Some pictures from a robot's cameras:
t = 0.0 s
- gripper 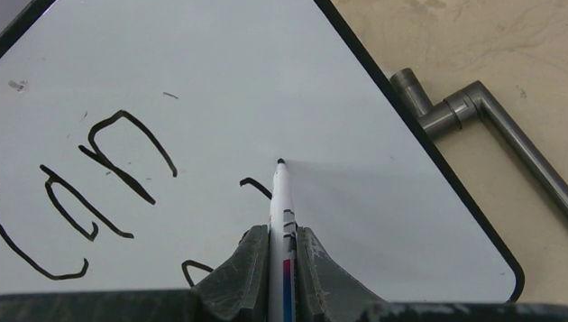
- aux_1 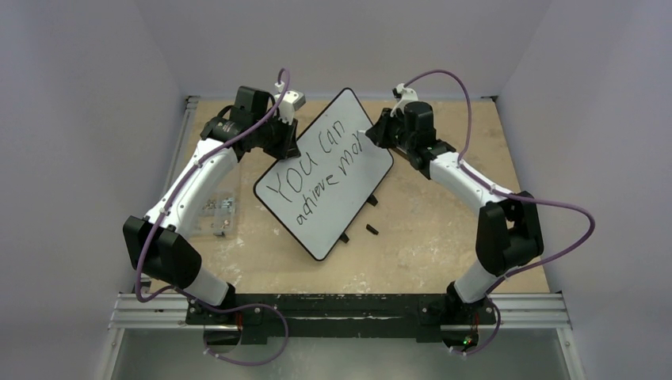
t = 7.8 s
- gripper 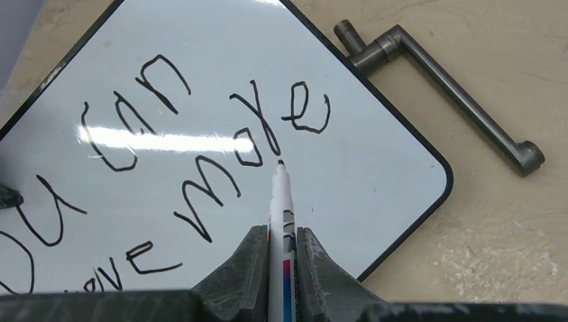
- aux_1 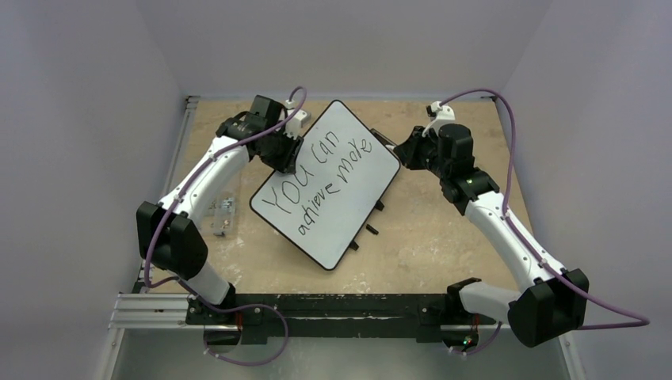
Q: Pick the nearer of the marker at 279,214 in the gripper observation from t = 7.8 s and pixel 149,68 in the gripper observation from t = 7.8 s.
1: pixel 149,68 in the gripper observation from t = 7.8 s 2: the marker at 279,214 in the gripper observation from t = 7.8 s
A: 2: the marker at 279,214 in the gripper observation from t = 7.8 s
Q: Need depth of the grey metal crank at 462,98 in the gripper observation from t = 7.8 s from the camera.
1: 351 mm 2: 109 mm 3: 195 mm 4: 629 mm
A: 1: 351 mm
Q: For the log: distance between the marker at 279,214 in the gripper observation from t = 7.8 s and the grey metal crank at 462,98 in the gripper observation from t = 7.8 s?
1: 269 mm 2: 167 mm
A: 1: 269 mm
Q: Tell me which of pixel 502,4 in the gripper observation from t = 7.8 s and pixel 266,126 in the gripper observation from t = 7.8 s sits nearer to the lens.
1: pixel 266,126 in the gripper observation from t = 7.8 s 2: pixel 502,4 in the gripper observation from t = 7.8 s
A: 1: pixel 266,126 in the gripper observation from t = 7.8 s
